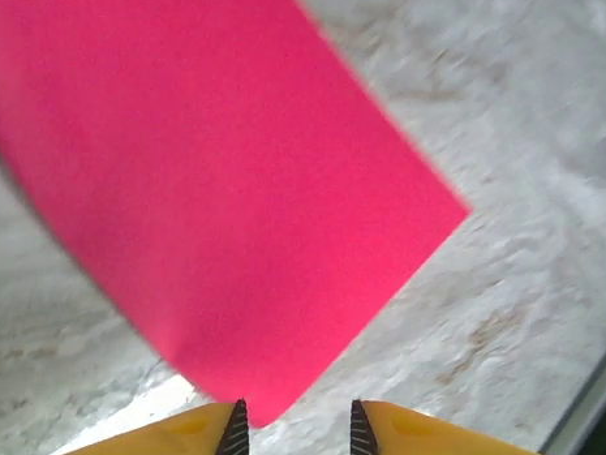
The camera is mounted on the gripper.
How long would a straight line from the paper seen at (196,172) to the spot at pixel (438,310) be, in centimetres?

approx 12.0cm

When you look at this photo, can you tell me which of the two, the spot at pixel (303,63) or the paper seen at (196,172), is positioned farther away from the camera that took it?

I'd go with the spot at pixel (303,63).

What's the distance from my viewpoint to the spot at pixel (129,124), in centimetres?

Estimated at 12.1cm.

Give the depth of the spot at pixel (438,310) relative to the camera. In centimetres, please.

The depth is 20.6cm.

Relative to the camera, is the spot at pixel (451,376) nearer than the spot at pixel (273,211)? True or false?

False.

What is the distance between the camera and the spot at pixel (38,440), in centimetres?

Somewhere near 10.8cm.

Guess how far the spot at pixel (138,120) is from the lens. In centimetres, please.

Estimated at 12.2cm.

